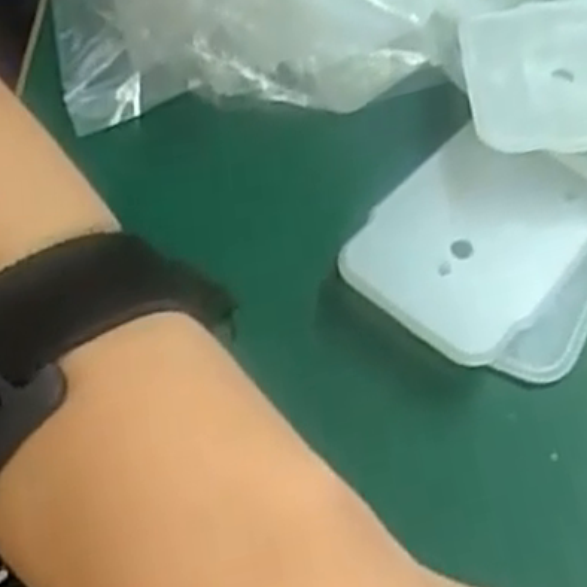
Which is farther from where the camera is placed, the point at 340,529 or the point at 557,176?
the point at 557,176

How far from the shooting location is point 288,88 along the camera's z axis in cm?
28.5

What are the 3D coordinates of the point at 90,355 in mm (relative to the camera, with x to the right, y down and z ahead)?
(-36, 11, 204)

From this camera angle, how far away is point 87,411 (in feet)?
0.659

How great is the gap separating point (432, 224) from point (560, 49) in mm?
52

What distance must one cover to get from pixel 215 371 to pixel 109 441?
0.024 metres

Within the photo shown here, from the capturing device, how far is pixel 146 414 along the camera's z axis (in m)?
0.203

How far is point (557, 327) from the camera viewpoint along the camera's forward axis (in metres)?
0.258

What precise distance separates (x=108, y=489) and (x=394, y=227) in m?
0.099

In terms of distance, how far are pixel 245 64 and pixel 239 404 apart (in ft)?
0.351

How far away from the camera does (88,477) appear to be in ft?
0.647

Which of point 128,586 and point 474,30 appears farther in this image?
point 474,30

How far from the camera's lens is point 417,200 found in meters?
0.267

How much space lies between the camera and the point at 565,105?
25.8 cm

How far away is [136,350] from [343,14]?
0.353 feet

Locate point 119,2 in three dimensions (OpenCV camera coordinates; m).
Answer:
(-0.045, -0.076, 0.290)

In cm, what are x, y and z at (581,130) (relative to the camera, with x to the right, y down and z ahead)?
(6.5, -3.7, 25.5)

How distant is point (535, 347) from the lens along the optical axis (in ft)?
0.842

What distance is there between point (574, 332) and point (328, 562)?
92 millimetres

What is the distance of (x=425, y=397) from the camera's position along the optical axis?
26.4cm
